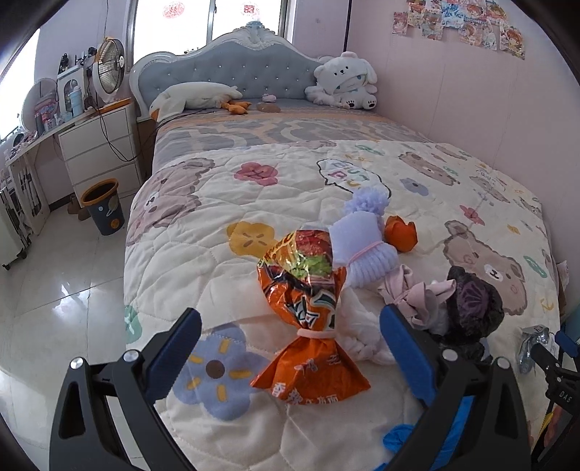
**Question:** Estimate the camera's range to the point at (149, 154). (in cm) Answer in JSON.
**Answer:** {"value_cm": 143.4}

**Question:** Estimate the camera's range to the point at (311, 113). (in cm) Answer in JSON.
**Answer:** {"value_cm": 121.8}

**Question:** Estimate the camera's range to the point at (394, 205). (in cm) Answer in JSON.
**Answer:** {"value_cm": 37.8}

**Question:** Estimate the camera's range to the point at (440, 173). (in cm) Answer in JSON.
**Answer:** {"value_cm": 61.4}

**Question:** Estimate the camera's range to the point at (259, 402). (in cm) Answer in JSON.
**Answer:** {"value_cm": 13.0}

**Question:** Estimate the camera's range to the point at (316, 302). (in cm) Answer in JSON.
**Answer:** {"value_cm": 13.3}

